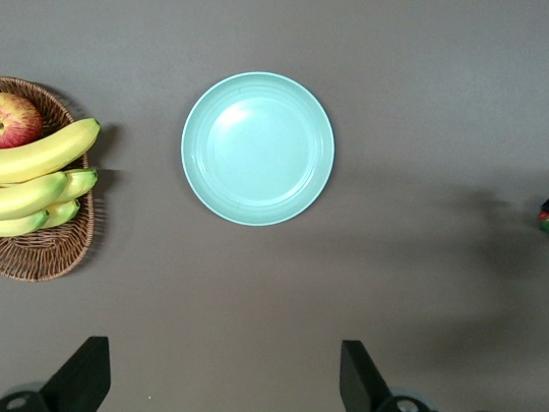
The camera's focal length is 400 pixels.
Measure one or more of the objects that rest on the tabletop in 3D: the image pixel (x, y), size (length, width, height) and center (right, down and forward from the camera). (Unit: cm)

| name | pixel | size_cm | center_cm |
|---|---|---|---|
| turquoise plate | [257, 149] | [19.5, 19.3, 2.0] | [-2.3, -7.3, 52.7] |

